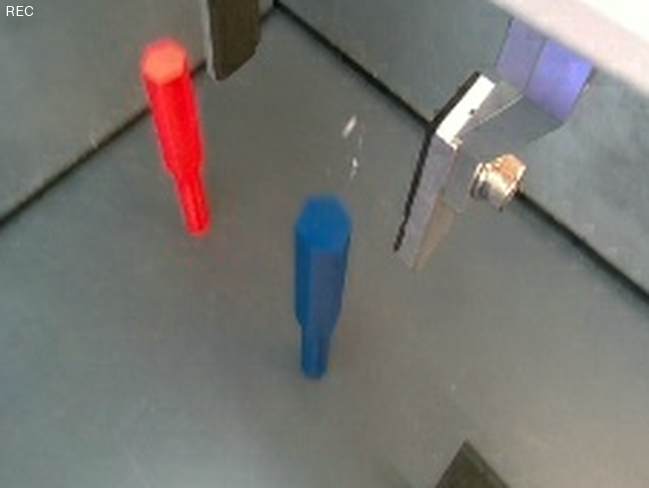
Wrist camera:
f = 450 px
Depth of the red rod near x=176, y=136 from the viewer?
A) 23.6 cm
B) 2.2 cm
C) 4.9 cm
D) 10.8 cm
A
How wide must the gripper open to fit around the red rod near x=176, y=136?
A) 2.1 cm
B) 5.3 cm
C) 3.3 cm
A
